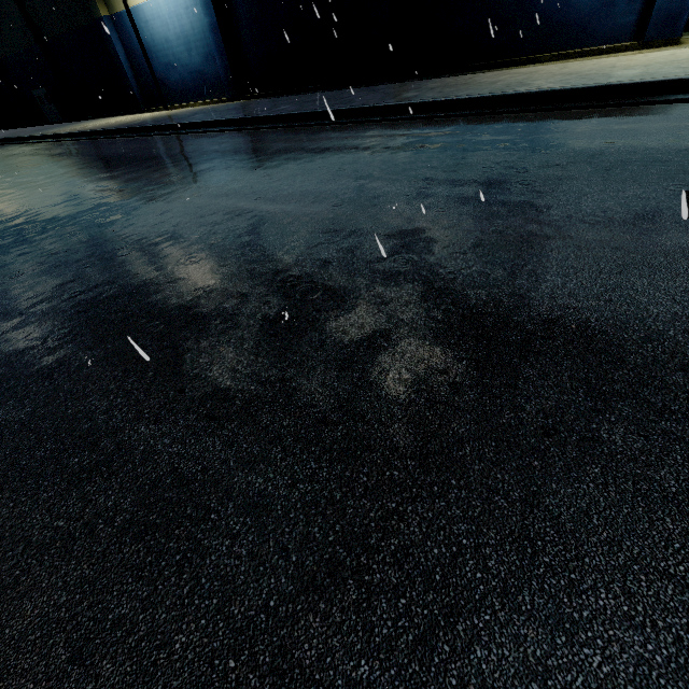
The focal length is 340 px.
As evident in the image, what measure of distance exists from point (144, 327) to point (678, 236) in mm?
3976

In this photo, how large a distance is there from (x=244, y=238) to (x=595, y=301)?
3.15 m

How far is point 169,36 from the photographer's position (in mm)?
20891

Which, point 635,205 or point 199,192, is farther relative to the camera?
point 199,192

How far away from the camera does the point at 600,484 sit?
1.28 meters

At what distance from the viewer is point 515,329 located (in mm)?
1986

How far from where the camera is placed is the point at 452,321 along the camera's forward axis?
83.6 inches

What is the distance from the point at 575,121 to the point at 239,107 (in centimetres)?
1342

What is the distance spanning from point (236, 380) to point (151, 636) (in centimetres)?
114

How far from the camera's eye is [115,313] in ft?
9.16

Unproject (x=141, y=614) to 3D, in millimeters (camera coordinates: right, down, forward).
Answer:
(-686, 912, 1165)

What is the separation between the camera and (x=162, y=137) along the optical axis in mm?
12125

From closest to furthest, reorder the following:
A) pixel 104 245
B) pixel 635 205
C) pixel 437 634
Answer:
pixel 437 634
pixel 635 205
pixel 104 245

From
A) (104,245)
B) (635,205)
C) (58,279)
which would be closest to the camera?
(635,205)

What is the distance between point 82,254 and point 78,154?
11135 millimetres

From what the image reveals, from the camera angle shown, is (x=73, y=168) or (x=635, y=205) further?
(x=73, y=168)

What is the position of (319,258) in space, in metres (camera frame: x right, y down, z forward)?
(-0.22, -0.76, 3.04)

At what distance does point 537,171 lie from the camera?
3.99 meters

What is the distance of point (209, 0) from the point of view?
17.8 meters

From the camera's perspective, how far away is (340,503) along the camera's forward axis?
1358mm

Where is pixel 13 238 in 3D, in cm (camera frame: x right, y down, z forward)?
(-471, -151, 490)

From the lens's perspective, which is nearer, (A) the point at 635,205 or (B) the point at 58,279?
(A) the point at 635,205

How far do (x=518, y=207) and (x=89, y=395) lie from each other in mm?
3785
